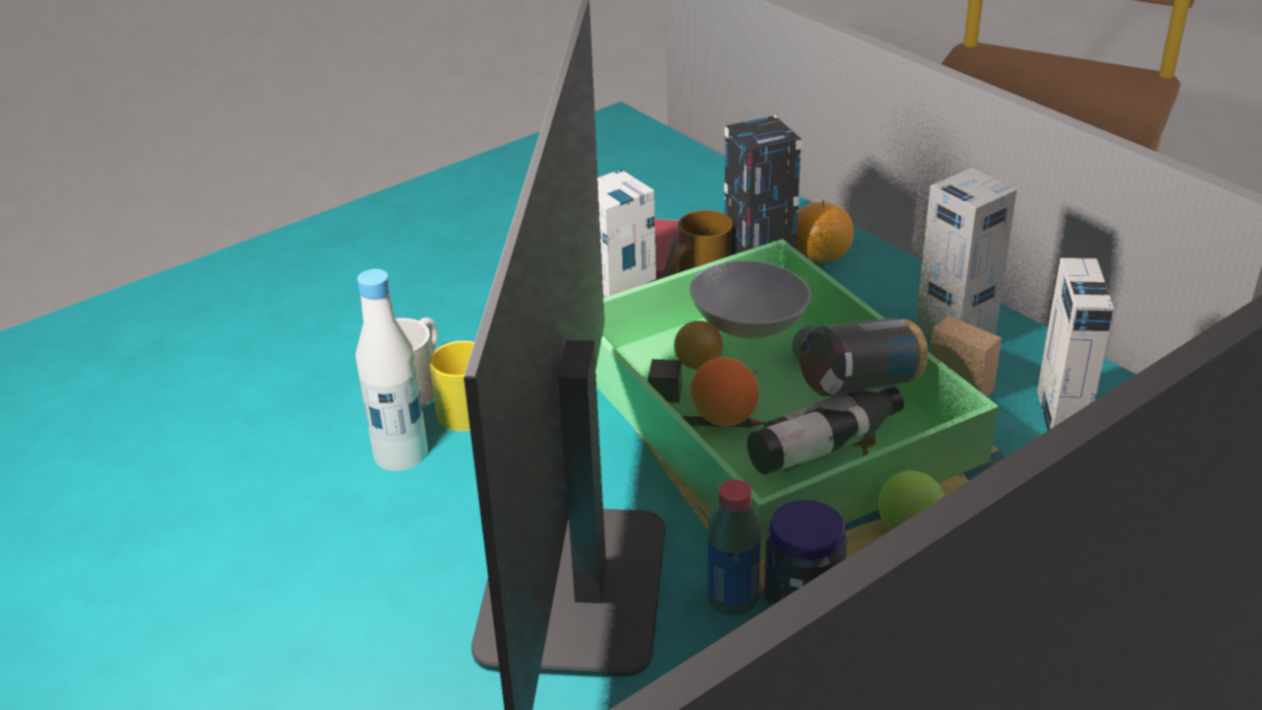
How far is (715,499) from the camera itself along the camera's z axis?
4.743 ft

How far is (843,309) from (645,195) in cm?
27.2

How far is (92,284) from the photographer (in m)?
3.047

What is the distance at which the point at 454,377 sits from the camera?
5.059 feet

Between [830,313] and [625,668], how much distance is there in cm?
59.0

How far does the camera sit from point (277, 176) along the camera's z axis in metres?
3.427

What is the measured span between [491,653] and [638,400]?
361 millimetres

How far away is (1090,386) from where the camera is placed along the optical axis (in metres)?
1.490

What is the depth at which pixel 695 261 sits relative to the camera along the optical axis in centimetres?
178.4

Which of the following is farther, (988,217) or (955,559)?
(988,217)

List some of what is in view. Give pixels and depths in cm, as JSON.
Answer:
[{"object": "ball", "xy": [697, 343], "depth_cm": 157.8}, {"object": "bottle", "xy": [805, 438], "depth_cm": 142.2}]

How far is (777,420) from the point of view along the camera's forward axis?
4.877 ft

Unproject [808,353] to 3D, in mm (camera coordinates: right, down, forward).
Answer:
(190, -2, 1496)

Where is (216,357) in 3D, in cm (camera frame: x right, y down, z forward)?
(-50.7, 0.3, 171.7)

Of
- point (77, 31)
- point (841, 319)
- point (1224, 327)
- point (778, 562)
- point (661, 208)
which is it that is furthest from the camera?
point (77, 31)

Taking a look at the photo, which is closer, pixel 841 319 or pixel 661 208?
pixel 841 319

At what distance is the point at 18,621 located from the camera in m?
1.365

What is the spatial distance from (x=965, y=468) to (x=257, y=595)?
74.4 cm
